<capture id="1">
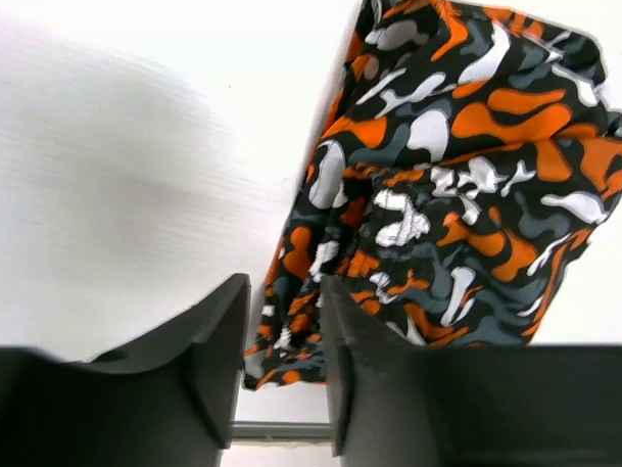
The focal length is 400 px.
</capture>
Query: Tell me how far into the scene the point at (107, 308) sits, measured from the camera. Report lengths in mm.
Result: 278
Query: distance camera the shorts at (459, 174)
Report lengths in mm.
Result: 249
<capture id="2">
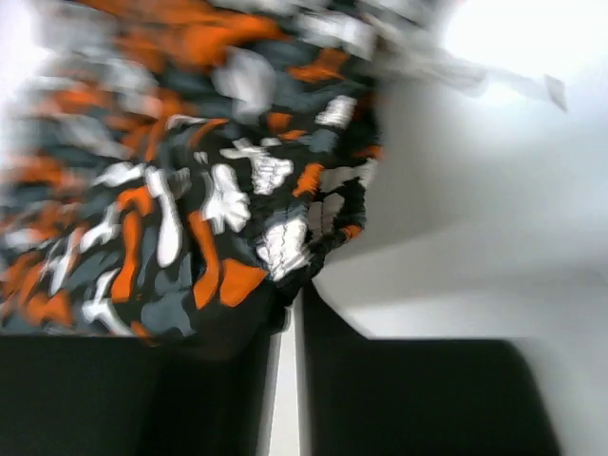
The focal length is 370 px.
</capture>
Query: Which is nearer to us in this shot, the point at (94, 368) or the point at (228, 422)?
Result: point at (94, 368)
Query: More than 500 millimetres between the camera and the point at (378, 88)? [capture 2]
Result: no
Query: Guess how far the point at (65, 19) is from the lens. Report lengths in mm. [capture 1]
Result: 189
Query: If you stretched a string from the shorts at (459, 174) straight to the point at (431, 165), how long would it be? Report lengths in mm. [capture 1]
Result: 17
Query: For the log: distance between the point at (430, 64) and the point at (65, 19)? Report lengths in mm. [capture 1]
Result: 186
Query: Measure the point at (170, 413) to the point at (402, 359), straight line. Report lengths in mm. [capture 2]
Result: 37
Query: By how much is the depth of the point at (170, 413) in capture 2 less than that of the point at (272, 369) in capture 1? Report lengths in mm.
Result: 266
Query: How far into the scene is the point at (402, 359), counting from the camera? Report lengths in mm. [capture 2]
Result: 33
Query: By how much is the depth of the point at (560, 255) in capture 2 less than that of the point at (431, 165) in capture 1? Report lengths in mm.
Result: 36
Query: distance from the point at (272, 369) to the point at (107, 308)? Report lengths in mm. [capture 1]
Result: 132
